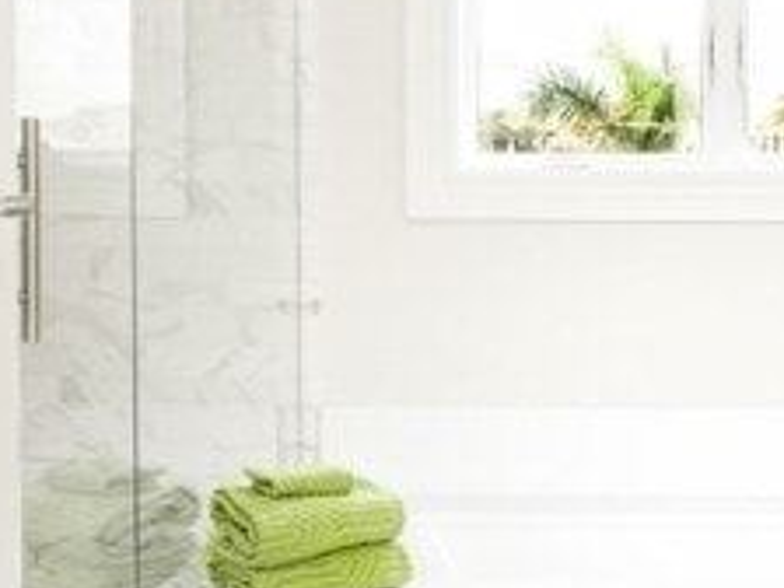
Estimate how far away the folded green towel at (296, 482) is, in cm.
322.3
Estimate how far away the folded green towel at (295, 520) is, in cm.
314.8
